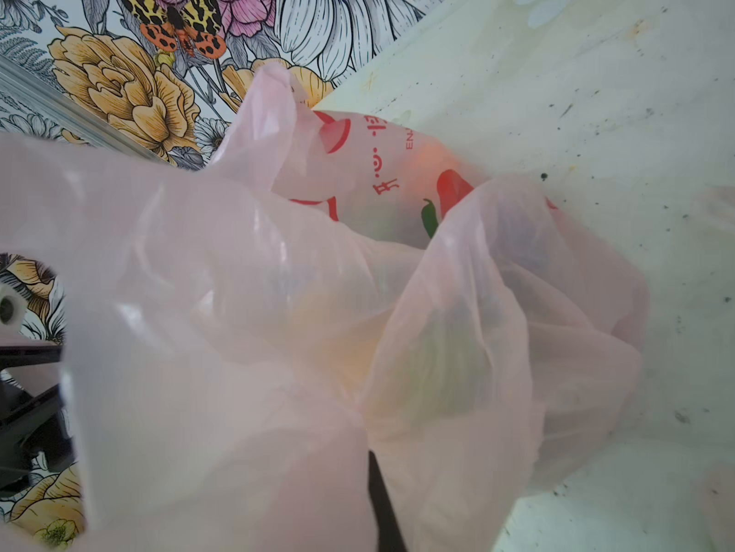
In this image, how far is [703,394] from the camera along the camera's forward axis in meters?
0.138

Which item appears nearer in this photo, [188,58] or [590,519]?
[590,519]

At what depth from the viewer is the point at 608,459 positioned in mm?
148

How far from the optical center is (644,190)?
0.605ft

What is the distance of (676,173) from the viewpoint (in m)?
0.178

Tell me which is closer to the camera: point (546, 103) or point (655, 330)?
point (655, 330)

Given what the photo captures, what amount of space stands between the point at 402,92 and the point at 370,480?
1.352 feet

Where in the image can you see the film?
(259, 335)

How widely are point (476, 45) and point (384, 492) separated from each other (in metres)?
0.393

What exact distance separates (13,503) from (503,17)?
0.965 metres

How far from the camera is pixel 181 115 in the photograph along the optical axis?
635mm

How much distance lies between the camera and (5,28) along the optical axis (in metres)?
0.522

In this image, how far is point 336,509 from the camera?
0.072 meters

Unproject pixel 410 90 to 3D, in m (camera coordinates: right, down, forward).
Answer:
(0.051, -0.207, 0.383)

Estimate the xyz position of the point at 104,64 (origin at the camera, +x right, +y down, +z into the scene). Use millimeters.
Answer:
(-475, -357, 559)

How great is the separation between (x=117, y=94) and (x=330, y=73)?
17.31 inches

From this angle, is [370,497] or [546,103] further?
[546,103]

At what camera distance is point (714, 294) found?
14.9cm
